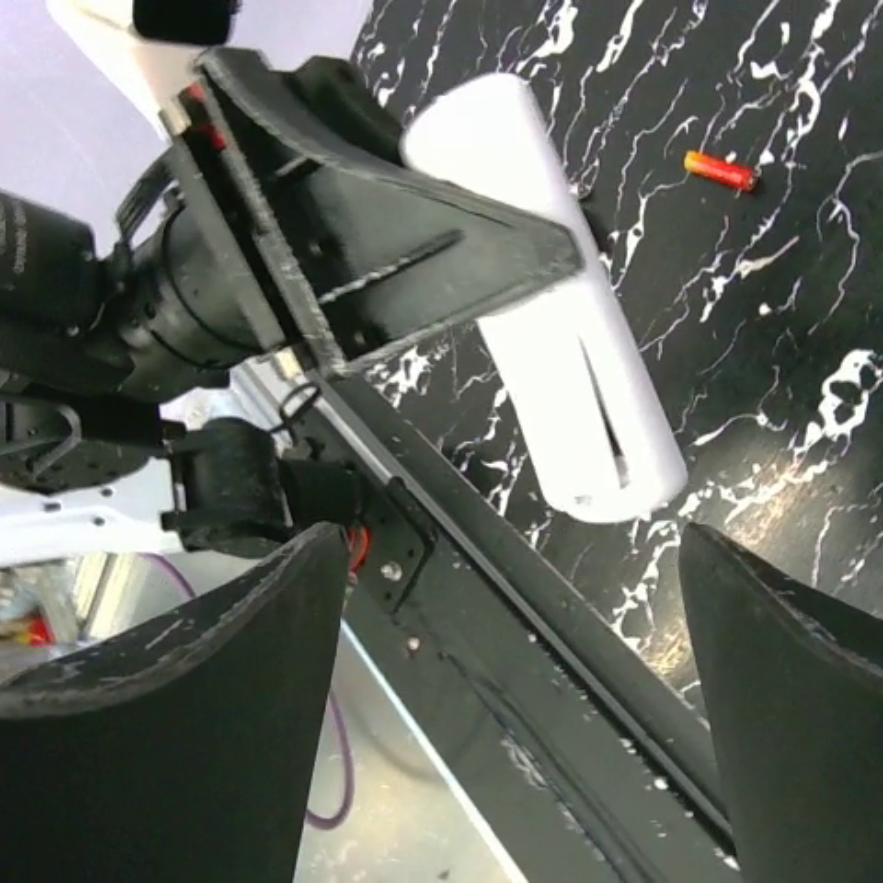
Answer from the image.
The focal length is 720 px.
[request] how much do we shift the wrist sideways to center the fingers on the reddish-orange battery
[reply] Looks like 116 mm right.
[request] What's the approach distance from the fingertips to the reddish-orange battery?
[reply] It's 277 mm.
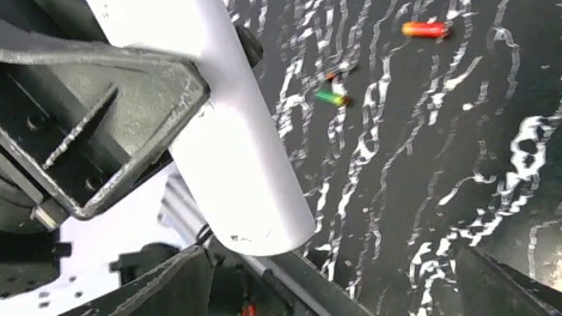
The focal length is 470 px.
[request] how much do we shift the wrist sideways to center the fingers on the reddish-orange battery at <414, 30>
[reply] Looks like 68 mm right.
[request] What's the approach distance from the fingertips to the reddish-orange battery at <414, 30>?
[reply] It's 288 mm.
